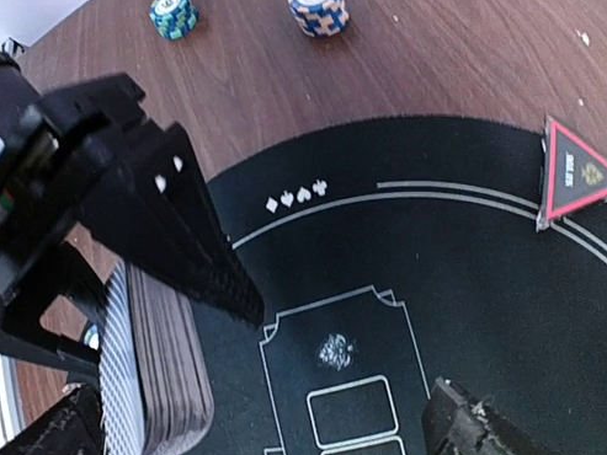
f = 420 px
end effector aim correction toward the red triangle marker located at (580,176) (cm; count right and up as positive):
+17.5, +2.1
